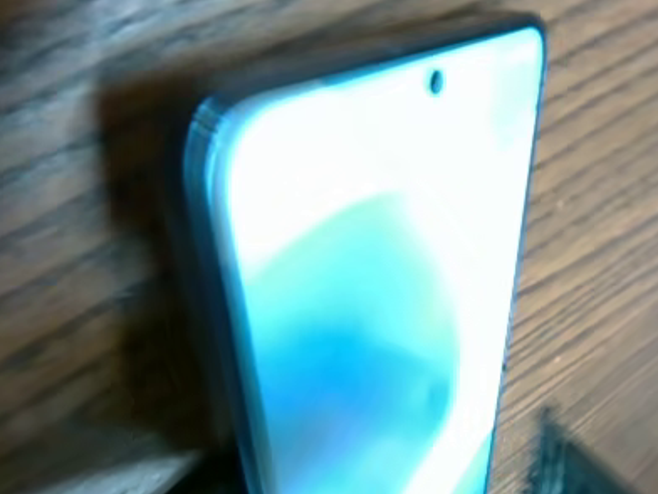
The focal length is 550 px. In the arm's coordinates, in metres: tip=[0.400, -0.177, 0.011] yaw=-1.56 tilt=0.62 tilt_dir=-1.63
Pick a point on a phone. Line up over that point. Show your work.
Phone: at (351, 167)
Where the gripper would land: (365, 449)
Offset right in the image ≈ -0.002 m
Offset up in the image ≈ 0.052 m
Image right, in the arm's axes = (cos(yaw), sin(yaw)) = (cos(-1.56), sin(-1.56)) = (0.011, -1.000)
Image up, in the arm's axes = (-sin(yaw), cos(yaw)) = (1.000, 0.011)
Move = offset right × image right + offset up × image up = -0.002 × (0.011, -1.000) + 0.052 × (1.000, 0.011) = (0.052, 0.003) m
New position = tip + move = (0.400, -0.177) + (0.052, 0.003) = (0.452, -0.174) m
Distance to move = √(0.052² + 0.003²) = 0.052 m
Lined up to begin with (within 0.02 m)? 0.052 ≥ 0.02, so no
